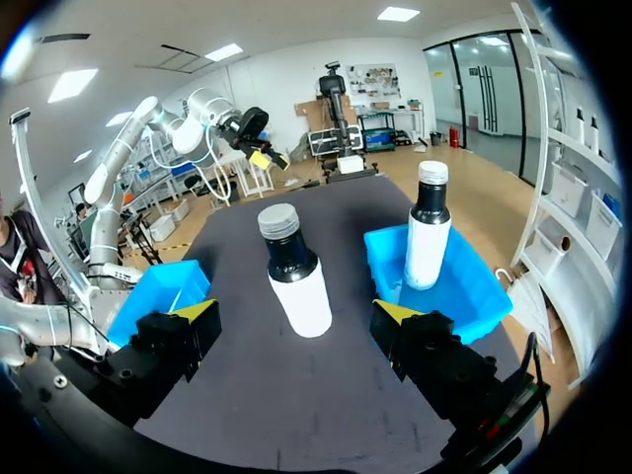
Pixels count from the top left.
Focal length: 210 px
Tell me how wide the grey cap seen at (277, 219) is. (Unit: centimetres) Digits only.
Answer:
3.8
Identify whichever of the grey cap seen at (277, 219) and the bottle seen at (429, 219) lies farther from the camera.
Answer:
bottle
